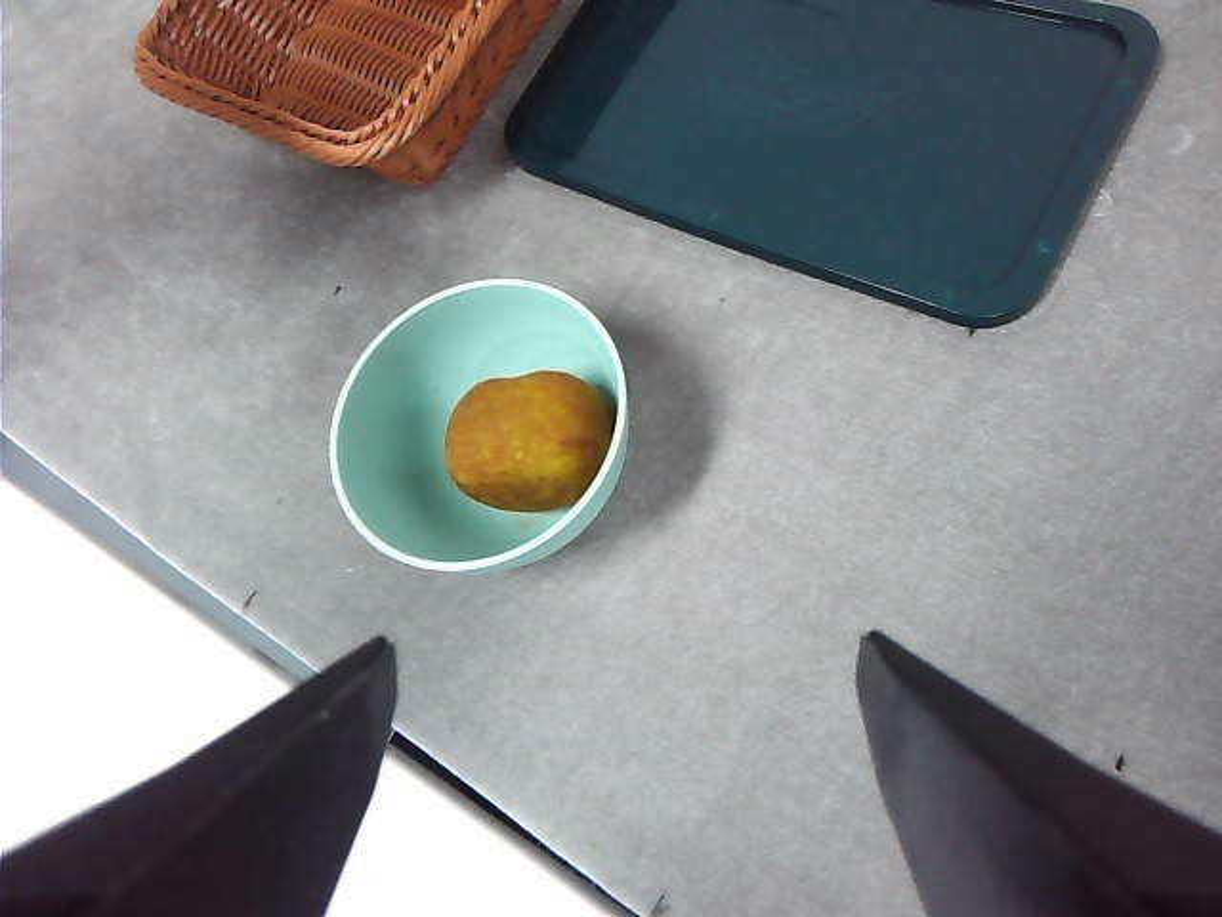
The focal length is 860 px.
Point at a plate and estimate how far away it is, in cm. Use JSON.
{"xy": [842, 134], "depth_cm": 38.9}
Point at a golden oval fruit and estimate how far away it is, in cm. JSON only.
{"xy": [527, 440], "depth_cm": 33.0}
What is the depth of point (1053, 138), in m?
0.362
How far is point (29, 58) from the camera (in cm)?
58.0
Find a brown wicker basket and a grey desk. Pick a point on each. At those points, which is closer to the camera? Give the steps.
Brown wicker basket: at (323, 58), depth ≈ 48.8 cm
Grey desk: at (858, 516), depth ≈ 33.2 cm
Comparison: 33.2 < 48.8
Answer: grey desk
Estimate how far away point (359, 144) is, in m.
0.386
